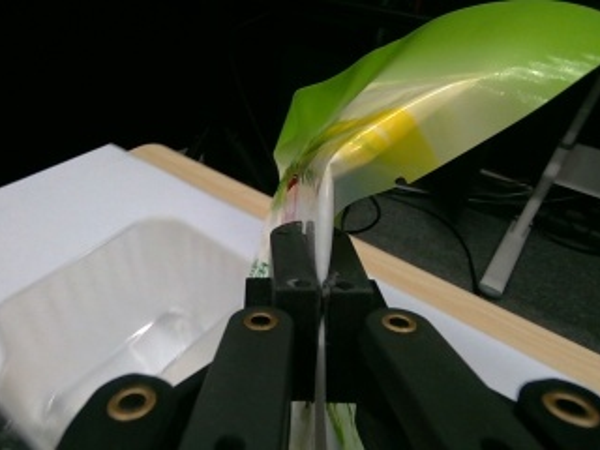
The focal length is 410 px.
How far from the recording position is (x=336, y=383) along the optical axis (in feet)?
0.259

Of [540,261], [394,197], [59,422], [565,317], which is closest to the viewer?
[59,422]

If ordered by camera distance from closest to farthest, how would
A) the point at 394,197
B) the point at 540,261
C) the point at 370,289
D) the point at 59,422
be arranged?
the point at 370,289 < the point at 59,422 < the point at 540,261 < the point at 394,197

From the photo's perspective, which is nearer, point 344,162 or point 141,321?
point 344,162

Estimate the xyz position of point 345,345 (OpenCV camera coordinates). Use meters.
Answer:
(0.009, 0.023, 0.078)

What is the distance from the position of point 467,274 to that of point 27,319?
140.2cm

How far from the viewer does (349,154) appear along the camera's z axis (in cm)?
9.7

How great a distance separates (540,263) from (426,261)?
394 mm

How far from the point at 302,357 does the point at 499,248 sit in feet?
5.161

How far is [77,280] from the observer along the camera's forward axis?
247 mm

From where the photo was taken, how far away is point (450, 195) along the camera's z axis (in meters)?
1.457

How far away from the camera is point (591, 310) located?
1328 millimetres

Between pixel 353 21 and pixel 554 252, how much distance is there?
1108 mm

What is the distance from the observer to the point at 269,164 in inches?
60.02

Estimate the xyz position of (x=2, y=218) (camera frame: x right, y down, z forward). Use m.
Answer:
(-0.314, -0.007, 0.403)

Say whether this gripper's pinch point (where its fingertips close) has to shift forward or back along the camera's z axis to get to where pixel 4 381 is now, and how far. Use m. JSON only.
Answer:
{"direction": "forward", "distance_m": 0.106}

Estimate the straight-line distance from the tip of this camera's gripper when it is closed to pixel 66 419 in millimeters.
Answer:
241

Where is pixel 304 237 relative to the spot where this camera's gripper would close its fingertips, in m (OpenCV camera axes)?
(0.002, -0.004, -0.013)

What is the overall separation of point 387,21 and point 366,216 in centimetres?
80.9

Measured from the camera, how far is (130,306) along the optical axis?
29.4cm

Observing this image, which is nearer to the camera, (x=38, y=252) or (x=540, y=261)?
(x=38, y=252)

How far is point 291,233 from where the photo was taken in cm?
10.7

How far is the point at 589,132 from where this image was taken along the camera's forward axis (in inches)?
53.63

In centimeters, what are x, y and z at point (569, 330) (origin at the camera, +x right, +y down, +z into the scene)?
(78.4, 31.0, 125.4)

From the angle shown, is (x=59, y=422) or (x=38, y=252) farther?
(x=38, y=252)

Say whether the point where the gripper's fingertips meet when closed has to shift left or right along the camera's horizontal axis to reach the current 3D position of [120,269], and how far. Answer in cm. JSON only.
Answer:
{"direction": "left", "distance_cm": 12.4}

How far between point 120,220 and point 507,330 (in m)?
0.388
